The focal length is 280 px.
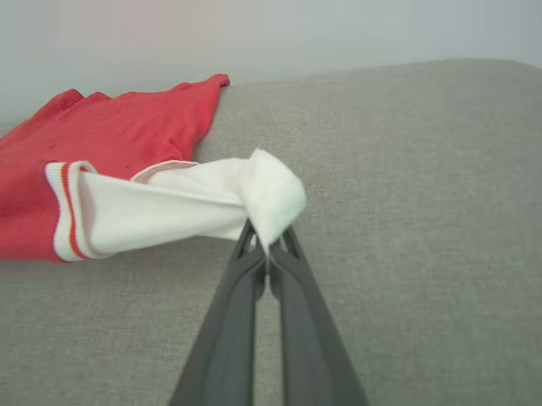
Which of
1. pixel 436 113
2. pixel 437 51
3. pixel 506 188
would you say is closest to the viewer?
pixel 506 188

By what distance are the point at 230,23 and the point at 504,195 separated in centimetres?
44.4

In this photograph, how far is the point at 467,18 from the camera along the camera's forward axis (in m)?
0.44

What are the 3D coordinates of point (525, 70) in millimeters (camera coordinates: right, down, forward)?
(285, -149, 300)

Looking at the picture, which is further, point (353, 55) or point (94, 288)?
point (353, 55)

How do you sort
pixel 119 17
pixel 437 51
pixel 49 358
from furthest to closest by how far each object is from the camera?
pixel 437 51, pixel 119 17, pixel 49 358

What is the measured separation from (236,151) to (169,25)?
327 millimetres

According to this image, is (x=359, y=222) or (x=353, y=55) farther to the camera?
(x=353, y=55)

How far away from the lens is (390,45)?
473 mm

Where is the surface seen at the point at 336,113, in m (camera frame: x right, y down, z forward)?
(0.068, -0.093, 0.286)

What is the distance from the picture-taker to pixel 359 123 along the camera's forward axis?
0.27m

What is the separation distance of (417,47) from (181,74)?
42.5 centimetres

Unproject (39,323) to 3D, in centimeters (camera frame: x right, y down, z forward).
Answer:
(-16.9, 8.8, 19.1)

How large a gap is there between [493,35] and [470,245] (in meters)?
0.48

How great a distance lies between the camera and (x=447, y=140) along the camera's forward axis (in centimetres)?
24.5

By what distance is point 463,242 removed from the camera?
0.619 feet

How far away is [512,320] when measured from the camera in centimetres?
15.9

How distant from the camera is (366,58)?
1.610 ft

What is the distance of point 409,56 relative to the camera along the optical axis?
48.8 centimetres

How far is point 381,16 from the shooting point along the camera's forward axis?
17.18 inches

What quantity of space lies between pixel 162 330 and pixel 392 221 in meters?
0.18

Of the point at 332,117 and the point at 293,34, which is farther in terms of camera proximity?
the point at 293,34

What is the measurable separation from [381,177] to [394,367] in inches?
5.37
